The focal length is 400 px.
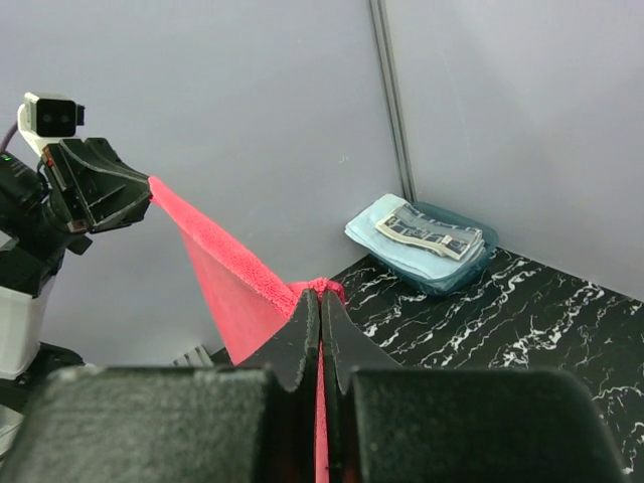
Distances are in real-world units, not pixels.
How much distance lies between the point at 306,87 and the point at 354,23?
0.190m

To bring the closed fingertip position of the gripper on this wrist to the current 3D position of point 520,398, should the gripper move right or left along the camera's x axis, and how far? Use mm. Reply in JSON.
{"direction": "right", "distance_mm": 18}

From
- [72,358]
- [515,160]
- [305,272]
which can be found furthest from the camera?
[305,272]

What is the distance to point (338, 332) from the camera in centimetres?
9.8

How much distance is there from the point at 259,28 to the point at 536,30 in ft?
1.730

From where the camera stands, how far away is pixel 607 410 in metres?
0.617

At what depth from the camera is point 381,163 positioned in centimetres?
111.0

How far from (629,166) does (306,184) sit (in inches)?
25.99

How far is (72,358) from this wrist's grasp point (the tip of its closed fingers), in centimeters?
68.7

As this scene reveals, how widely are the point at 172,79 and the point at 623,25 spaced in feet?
2.488

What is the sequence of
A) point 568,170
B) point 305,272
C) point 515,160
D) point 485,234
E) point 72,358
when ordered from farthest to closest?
1. point 305,272
2. point 485,234
3. point 515,160
4. point 568,170
5. point 72,358

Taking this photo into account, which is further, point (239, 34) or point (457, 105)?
point (457, 105)

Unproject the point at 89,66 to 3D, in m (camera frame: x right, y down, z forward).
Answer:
(-0.417, -0.315, 0.686)

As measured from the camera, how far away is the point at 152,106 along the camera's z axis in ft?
2.485

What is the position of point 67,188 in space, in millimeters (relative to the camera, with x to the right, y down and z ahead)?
(-265, -59, 400)

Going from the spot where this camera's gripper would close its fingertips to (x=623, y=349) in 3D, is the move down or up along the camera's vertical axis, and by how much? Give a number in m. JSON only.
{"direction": "down", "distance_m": 0.165}

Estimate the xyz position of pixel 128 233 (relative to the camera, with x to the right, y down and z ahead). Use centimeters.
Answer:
(-41.2, -2.5, 81.6)

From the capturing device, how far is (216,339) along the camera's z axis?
3.317ft

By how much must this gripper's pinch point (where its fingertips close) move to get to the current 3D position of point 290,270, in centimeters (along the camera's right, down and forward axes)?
(-9.4, 4.6, 91.6)

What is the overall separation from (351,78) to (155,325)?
75.6cm

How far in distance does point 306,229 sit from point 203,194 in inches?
11.48

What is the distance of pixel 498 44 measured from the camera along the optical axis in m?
0.738

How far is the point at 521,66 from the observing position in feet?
2.373

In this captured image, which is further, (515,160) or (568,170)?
(515,160)

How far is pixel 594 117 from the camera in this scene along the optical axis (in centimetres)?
66.7

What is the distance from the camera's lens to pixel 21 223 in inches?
17.51

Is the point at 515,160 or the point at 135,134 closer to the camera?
the point at 135,134
